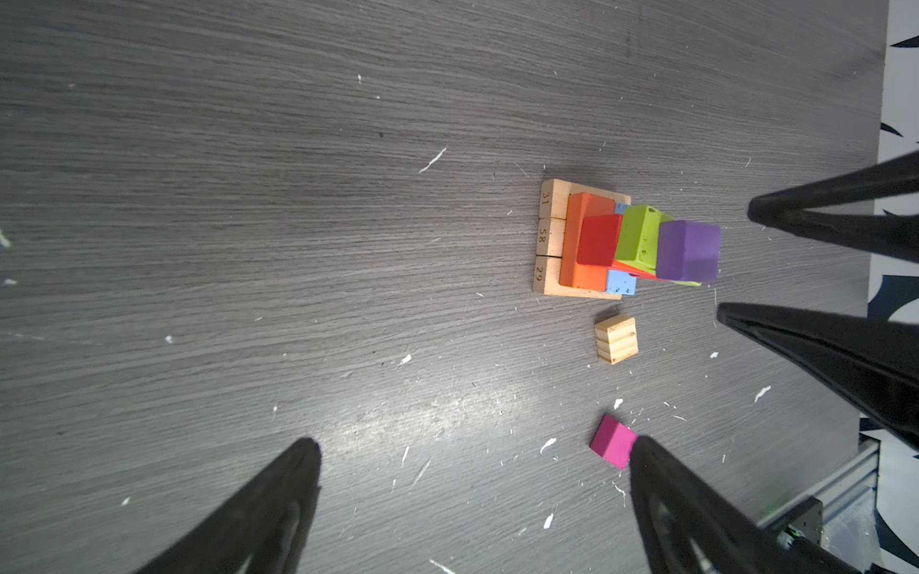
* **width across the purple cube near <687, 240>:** 3.3 cm
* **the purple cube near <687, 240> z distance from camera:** 16.6 cm
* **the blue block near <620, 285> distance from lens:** 23.1 cm
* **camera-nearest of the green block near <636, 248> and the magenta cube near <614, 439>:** The green block
